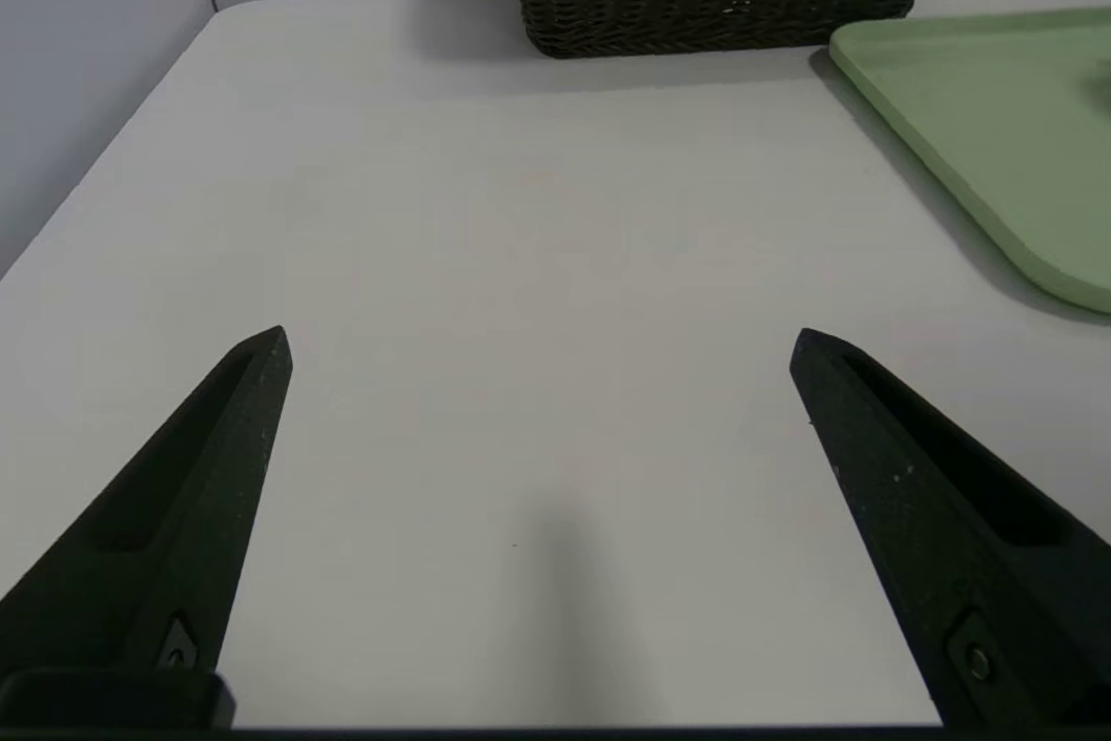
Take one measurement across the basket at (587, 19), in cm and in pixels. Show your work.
True span ≈ 21.0 cm
Opposite edges: (525, 21), (860, 21)
Span in the image = 860 - 525 = 335 px
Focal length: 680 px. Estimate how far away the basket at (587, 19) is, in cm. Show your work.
Distance from the camera = focal length · true span / span in the image = 680 · 21.0 / 335 = 42.6 cm
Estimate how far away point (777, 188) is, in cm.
31.8
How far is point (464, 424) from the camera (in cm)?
23.0
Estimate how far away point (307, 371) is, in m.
0.253
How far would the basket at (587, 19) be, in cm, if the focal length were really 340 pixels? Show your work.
Distance from the camera = focal length · true span / span in the image = 340 · 21.0 / 335 = 21.3 cm
